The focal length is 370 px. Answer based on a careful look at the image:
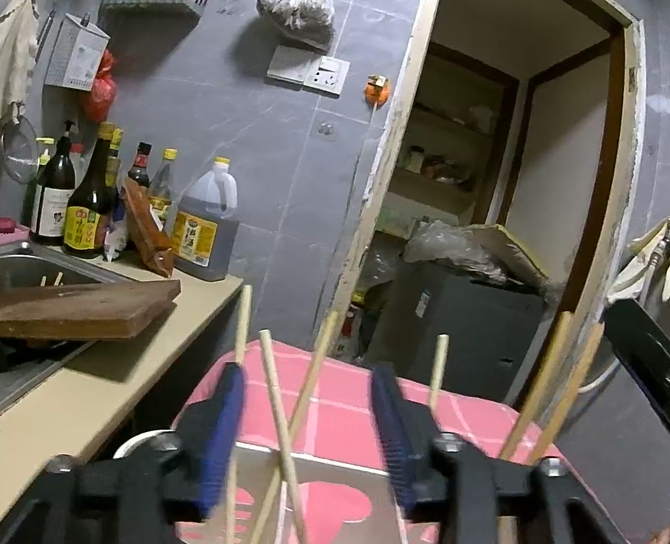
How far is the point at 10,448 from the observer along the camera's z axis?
0.558 feet

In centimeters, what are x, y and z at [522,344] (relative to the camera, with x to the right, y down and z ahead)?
(75.7, 28.3, 131.2)

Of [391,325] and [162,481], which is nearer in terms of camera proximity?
[162,481]

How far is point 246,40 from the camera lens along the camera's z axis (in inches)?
28.12

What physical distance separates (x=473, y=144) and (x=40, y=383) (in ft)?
7.53

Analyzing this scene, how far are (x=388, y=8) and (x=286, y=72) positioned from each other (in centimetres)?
31.0

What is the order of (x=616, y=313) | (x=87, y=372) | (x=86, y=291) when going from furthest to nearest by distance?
(x=616, y=313) > (x=86, y=291) > (x=87, y=372)

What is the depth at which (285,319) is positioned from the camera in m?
0.85

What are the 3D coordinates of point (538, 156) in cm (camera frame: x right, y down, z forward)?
(107.6, -60.6, 164.4)

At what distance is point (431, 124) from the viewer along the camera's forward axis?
2.03 meters

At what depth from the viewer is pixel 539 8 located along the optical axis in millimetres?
1200

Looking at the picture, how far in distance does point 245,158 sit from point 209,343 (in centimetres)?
44.1

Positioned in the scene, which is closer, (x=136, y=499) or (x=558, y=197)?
(x=136, y=499)

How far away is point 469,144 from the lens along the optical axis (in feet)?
6.70

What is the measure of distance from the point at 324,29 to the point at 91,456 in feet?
2.75

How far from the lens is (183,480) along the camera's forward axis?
67mm

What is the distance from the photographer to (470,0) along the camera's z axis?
1.44m
